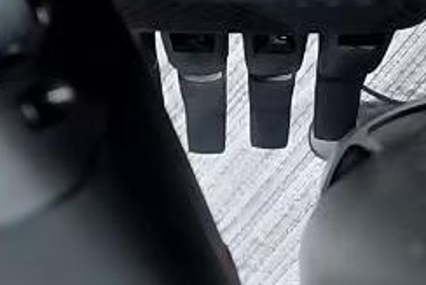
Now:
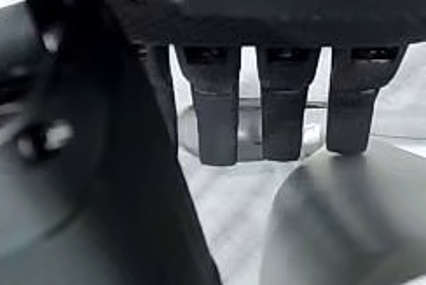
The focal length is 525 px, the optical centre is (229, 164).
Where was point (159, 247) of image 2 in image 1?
on the gripper
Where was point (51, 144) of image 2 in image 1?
moved
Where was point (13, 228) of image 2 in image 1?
moved
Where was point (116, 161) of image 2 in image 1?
on the gripper
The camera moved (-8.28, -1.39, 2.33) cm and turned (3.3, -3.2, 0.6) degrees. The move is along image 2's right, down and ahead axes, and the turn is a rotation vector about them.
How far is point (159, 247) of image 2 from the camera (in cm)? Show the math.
Match in image 1: it moves with the camera, so can't triangulate
Depth by eye ≈ 7.2 cm
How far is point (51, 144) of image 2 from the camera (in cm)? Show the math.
Match in image 1: it moved, so can't triangulate
Depth by eye ≈ 5.8 cm
